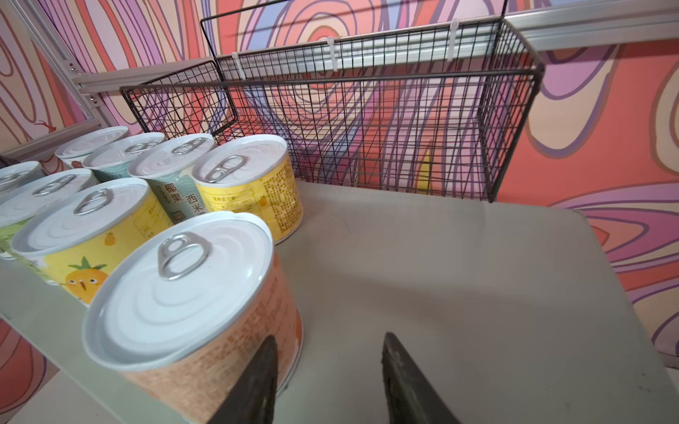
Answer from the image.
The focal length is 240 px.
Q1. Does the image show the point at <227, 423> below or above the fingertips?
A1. below

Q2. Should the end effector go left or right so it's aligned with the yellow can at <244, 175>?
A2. left

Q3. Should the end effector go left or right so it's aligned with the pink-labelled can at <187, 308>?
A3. left

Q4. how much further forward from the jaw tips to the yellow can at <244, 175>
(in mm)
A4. 99 mm

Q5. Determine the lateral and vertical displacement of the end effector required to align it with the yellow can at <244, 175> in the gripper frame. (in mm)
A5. left: 55 mm / up: 33 mm

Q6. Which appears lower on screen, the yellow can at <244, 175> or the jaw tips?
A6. the jaw tips

